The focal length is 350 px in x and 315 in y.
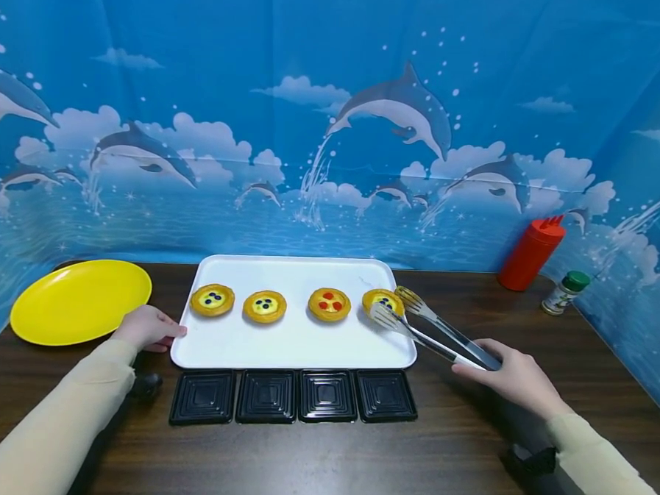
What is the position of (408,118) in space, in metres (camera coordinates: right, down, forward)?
(0.117, -0.215, 0.523)

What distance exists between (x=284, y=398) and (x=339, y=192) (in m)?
0.373

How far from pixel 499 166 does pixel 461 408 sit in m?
0.427

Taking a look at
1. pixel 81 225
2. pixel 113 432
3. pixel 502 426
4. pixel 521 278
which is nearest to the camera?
pixel 113 432

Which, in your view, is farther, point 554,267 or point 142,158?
point 554,267

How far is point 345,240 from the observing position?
2.258 feet

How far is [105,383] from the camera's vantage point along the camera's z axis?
0.365 meters

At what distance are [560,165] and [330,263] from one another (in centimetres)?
44.4

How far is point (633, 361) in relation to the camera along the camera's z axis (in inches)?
23.37

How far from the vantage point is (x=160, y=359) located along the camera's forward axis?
0.507m

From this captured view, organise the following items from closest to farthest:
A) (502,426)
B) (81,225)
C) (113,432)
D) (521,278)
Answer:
(113,432) < (502,426) < (81,225) < (521,278)

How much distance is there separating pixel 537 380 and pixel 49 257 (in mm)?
811

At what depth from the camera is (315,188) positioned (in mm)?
604

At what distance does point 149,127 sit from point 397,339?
527 millimetres

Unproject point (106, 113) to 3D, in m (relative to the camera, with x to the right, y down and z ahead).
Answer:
(-0.318, -0.213, 0.482)

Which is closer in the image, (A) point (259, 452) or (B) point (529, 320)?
(A) point (259, 452)

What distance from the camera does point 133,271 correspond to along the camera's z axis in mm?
606

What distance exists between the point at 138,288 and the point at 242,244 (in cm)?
20.3

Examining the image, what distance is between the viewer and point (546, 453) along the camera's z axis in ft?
1.351

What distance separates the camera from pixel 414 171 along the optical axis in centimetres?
58.4

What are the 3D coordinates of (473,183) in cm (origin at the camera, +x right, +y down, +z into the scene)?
(24.9, -12.5, 61.3)

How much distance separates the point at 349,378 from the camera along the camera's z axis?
1.683 ft
